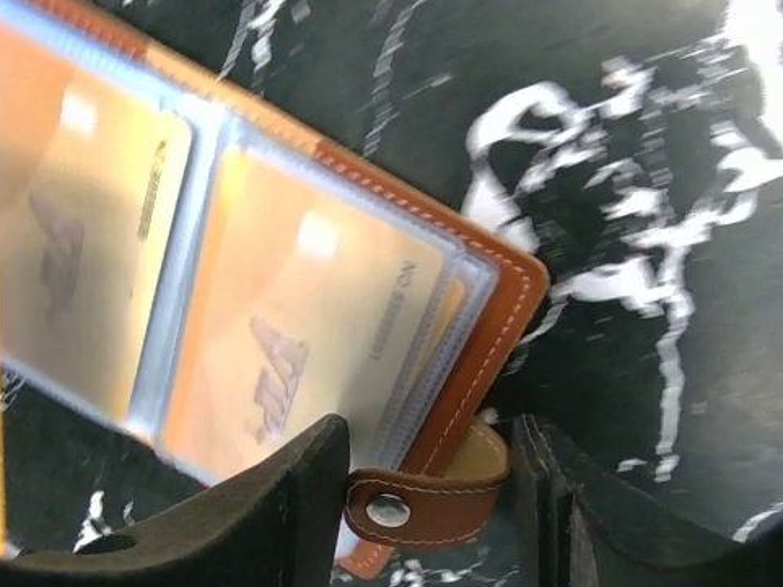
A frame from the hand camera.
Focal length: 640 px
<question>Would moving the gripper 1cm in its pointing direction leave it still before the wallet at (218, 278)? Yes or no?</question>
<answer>Yes</answer>
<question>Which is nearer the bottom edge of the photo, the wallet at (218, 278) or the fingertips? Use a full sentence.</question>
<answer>The fingertips are closer to the bottom edge than the wallet at (218, 278).</answer>
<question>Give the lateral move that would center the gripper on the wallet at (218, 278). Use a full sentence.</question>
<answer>Seen from the wrist camera, the wallet at (218, 278) is offset from the fingertips by 4.8cm to the left.</answer>
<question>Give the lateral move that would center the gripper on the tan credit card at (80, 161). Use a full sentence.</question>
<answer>Lining my fingers up with the tan credit card at (80, 161) takes a sideways move of 7.9cm to the left.</answer>
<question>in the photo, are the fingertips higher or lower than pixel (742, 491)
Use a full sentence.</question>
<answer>The fingertips are higher in the photo.</answer>
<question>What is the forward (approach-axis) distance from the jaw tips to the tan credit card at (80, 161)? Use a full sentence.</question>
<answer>Depth-wise, along the approach, the tan credit card at (80, 161) lies in front of the fingers by 4.6cm.</answer>
